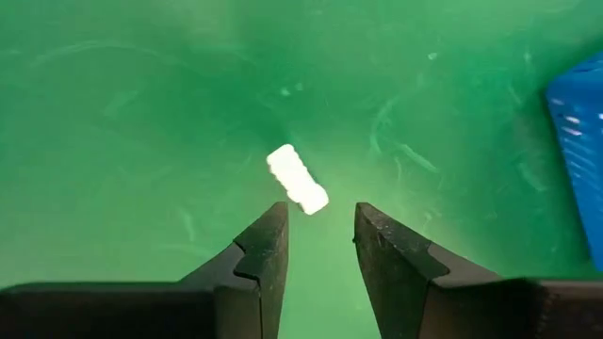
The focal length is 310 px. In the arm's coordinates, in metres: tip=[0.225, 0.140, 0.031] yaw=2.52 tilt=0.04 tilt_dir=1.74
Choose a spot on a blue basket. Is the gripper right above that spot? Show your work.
Blue basket: pixel (575, 93)
Where the gripper would land: (322, 179)
Error right in the image ≈ 0.099 m
Error up in the image ≈ 0.041 m
Image right, in the arm's axes = (cos(yaw), sin(yaw)) = (cos(2.52), sin(2.52)) = (-0.813, 0.582)
Image up, in the arm's axes = (-sin(yaw), cos(yaw)) = (-0.582, -0.813)
Move = error right · image right + error up · image up = 0.099 · (-0.813, 0.582) + 0.041 · (-0.582, -0.813) = (-0.104, 0.024) m
Target = tip + move = (0.225, 0.140) + (-0.104, 0.024) = (0.121, 0.164) m
Distance to move = √((-0.104)² + 0.024²) = 0.107 m
Lined up (within 0.02 m)? 0.107 ≥ 0.02, so no
